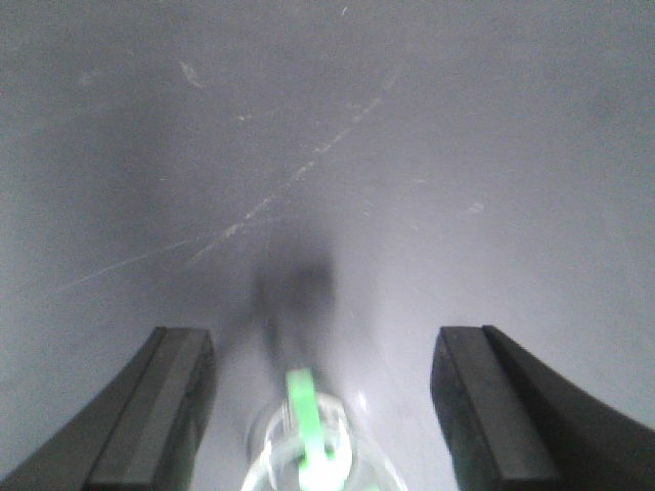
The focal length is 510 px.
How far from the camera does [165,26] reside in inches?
8.19

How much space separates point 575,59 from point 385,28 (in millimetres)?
88

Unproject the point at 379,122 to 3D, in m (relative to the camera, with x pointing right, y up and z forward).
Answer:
(0.022, 0.045, 0.214)

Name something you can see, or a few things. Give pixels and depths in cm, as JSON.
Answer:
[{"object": "green spoon", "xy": [305, 410], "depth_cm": 19.1}]

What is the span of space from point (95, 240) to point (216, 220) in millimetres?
46

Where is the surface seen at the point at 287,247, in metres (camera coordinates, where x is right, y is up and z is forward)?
(-0.016, -0.008, 0.203)

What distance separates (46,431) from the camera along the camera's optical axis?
185mm

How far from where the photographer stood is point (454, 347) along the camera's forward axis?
0.10m

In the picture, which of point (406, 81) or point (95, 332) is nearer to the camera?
point (95, 332)

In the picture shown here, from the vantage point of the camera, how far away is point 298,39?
0.703ft

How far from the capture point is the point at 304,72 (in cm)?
21.3

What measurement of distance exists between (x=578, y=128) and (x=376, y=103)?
9.2 centimetres

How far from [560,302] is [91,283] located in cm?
19.0

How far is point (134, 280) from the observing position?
195 millimetres

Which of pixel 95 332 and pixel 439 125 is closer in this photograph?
pixel 95 332

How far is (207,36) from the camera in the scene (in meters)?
0.21

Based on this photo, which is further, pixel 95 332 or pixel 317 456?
pixel 95 332

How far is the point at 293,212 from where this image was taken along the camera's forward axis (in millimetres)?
205
